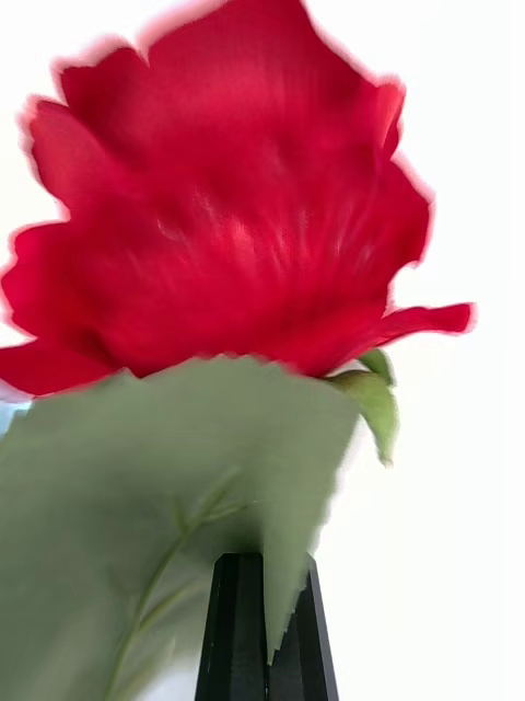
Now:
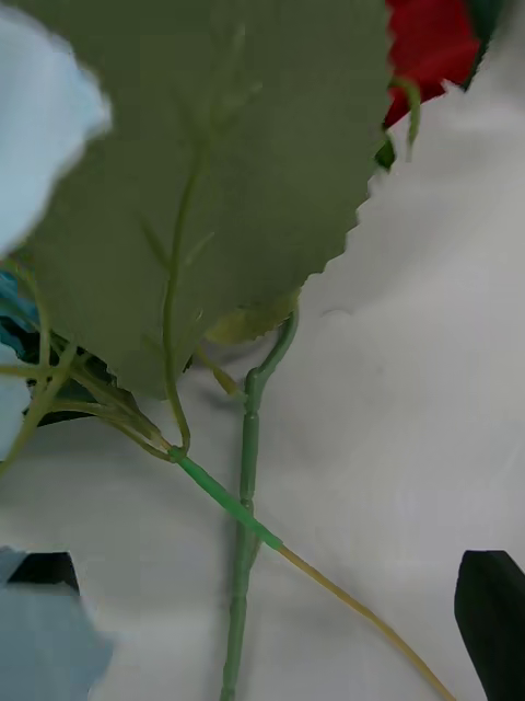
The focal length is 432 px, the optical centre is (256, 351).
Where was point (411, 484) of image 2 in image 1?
out of view
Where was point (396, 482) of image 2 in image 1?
out of view
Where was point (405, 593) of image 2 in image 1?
out of view
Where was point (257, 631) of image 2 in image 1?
out of view
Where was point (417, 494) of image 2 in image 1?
out of view
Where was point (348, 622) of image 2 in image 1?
out of view
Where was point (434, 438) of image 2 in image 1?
out of view
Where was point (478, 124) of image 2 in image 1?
out of view
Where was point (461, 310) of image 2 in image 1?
out of view
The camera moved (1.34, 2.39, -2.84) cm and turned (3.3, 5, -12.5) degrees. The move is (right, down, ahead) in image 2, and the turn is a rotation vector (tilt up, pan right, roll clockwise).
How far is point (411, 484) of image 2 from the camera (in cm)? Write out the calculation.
In image 1: out of view, so can't triangulate
Depth ≈ 14.7 cm
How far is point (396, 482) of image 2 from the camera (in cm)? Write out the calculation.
In image 1: out of view, so can't triangulate
Depth ≈ 14.7 cm
